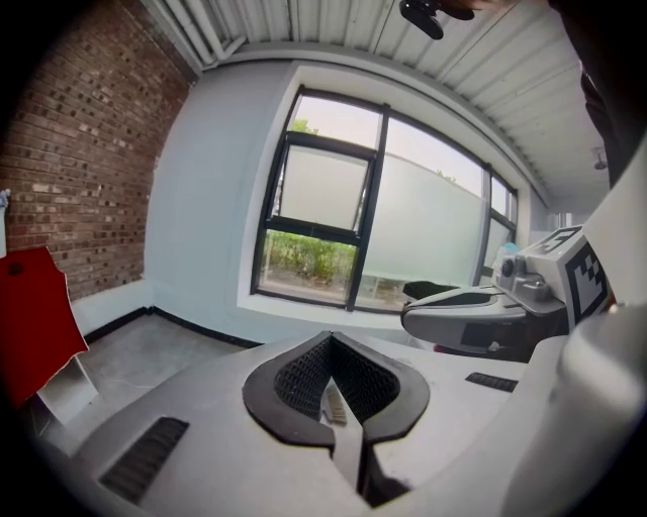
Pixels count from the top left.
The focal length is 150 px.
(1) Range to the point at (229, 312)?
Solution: Around 1039 mm.
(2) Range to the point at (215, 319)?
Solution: Around 1038 mm.
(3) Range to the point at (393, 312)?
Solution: Around 1447 mm.
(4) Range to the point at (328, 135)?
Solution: Around 1250 mm.
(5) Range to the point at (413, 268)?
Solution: Around 1463 mm.
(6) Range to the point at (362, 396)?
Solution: Around 69 mm.
